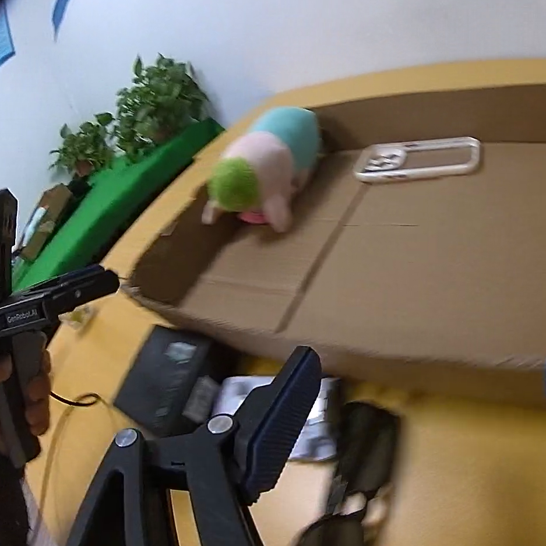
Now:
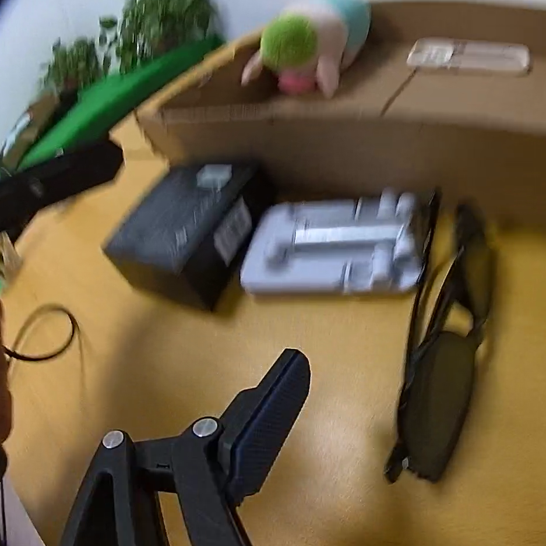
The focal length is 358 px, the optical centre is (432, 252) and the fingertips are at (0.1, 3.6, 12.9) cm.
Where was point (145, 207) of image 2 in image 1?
[138, 369]
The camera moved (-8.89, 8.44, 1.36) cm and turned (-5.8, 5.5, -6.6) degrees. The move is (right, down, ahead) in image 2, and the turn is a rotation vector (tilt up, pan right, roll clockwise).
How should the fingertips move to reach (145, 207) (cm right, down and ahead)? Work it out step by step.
Match in image 1: (138, 369)
Lens distortion: too large to triangulate
Depth ≈ 19.7 cm
Right of the camera ≈ -20.8 cm
Down from the camera ≈ -3.3 cm
Offset = (right, down, depth) - fingertips = (-20.8, -3.3, 19.7) - (0.1, 3.6, 12.9) = (-20.9, -6.9, 6.8) cm
If I closed now, would that point be between the fingertips? no
